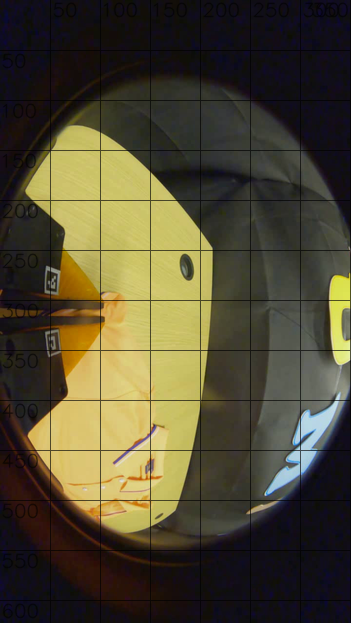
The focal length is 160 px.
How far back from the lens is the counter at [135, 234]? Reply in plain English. About 19.5 cm.
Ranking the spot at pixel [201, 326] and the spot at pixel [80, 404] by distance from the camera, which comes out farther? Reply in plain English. Looks like the spot at pixel [201, 326].
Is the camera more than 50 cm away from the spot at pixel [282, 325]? No.
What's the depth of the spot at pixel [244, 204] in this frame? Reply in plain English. Looks like 42.7 cm.
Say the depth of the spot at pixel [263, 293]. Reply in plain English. It's about 35.3 cm away.
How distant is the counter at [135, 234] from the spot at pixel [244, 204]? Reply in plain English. Around 53.4 cm.
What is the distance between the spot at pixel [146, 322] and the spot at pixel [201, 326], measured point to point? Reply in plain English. 19.3 cm or so.
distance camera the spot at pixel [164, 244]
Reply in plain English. 24.9 cm, roughly.
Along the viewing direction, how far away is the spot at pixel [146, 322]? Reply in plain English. Depth: 21.8 cm.
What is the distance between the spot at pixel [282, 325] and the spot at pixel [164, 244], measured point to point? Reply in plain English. 37.5 cm or so.
